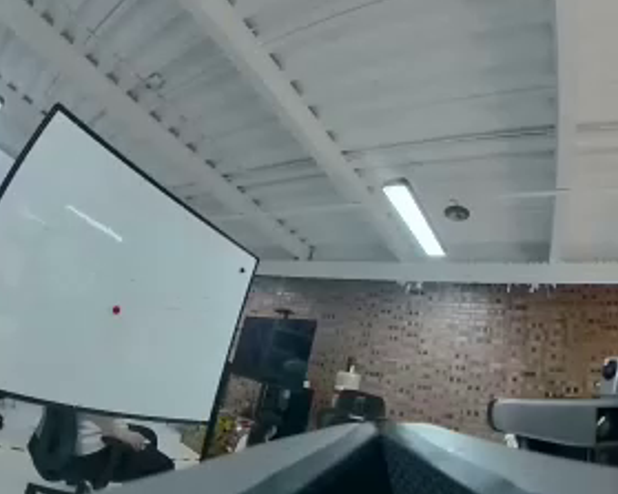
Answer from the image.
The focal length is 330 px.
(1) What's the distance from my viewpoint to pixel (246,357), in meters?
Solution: roughly 4.528 m
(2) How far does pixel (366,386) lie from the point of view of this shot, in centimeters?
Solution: roughly 434.1 cm
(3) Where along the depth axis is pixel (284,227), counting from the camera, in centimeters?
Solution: roughly 568.6 cm
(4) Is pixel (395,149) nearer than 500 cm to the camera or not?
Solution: yep
